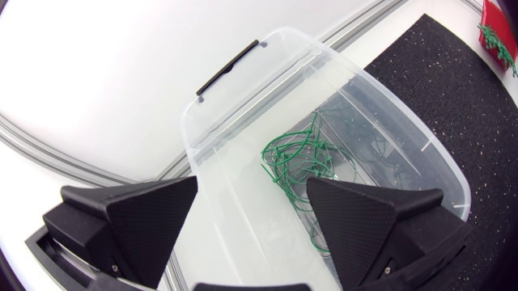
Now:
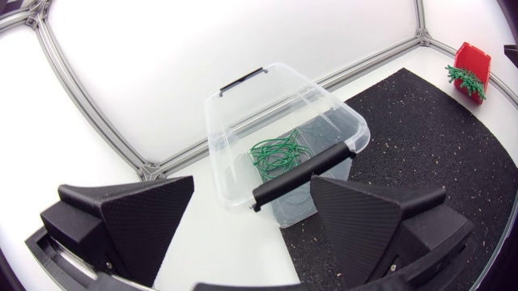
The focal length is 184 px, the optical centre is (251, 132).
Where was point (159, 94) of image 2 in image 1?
[118, 111]
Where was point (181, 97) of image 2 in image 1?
[148, 104]
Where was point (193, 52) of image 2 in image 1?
[140, 40]
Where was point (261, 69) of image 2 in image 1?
[257, 44]
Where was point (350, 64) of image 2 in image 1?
[361, 8]
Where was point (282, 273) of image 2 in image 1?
out of view
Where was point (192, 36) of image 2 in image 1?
[132, 19]
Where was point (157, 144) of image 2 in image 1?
[143, 163]
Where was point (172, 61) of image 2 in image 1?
[118, 65]
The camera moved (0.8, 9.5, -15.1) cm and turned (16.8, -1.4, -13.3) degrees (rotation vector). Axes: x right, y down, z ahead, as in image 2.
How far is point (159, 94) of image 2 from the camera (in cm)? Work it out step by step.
Same point in image 1: (118, 111)
Lens distortion: too large to triangulate
Depth by eye ≈ 46.2 cm
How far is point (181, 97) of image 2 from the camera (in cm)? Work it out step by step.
Same point in image 1: (148, 104)
Lens distortion: too large to triangulate
Depth by eye ≈ 48.7 cm
